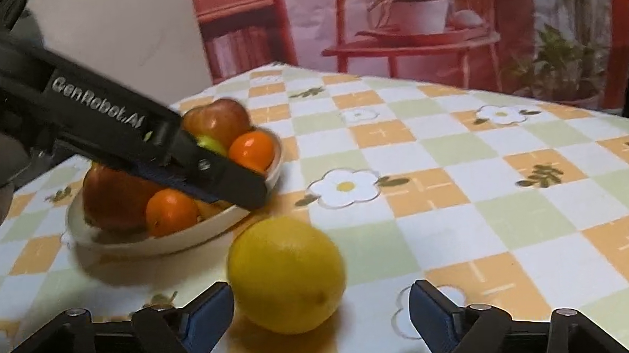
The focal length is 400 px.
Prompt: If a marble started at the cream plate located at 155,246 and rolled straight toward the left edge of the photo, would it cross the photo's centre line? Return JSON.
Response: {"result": "no"}

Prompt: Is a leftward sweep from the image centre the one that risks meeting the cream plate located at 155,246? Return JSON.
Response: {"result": "yes"}

